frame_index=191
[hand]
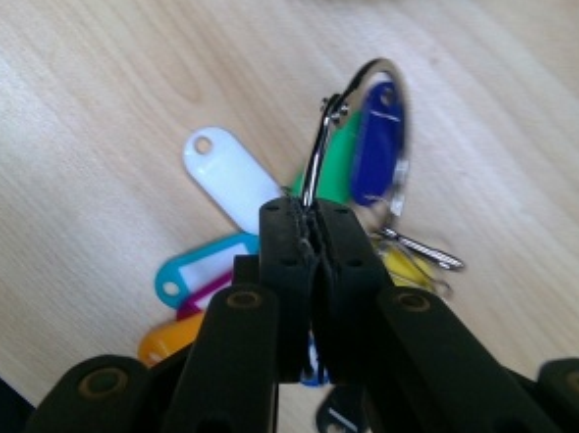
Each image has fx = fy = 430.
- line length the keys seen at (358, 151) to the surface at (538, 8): 9.2 centimeters
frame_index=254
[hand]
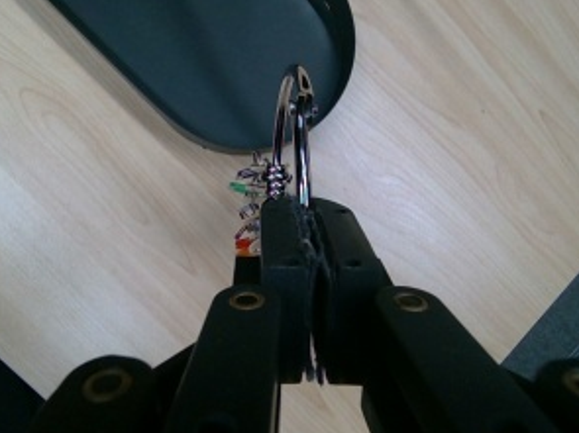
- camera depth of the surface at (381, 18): 33.7 centimeters
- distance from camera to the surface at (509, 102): 35.9 centimeters
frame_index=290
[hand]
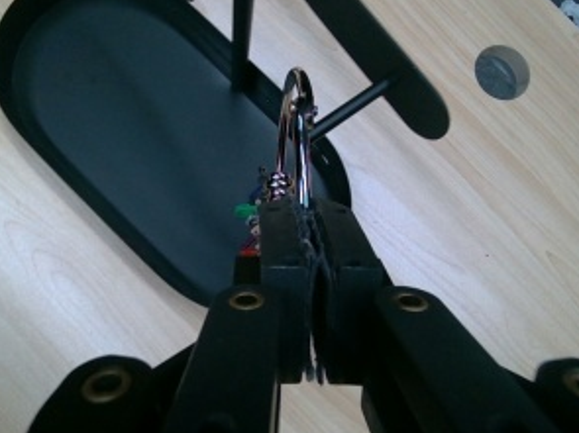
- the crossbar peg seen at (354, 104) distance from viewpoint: 14.9 centimeters
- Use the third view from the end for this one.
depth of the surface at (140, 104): 15.6 centimeters
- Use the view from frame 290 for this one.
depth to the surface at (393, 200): 34.5 centimeters
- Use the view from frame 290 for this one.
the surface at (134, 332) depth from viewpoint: 30.3 centimeters
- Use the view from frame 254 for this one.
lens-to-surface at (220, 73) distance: 31.1 centimeters
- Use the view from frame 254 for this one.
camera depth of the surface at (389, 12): 33.9 centimeters
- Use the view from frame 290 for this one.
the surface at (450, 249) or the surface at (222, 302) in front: The surface at (222, 302)
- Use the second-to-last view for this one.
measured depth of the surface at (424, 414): 5.6 centimeters
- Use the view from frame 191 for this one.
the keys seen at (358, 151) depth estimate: 16.3 centimeters
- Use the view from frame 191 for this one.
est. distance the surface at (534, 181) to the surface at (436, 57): 6.7 centimeters
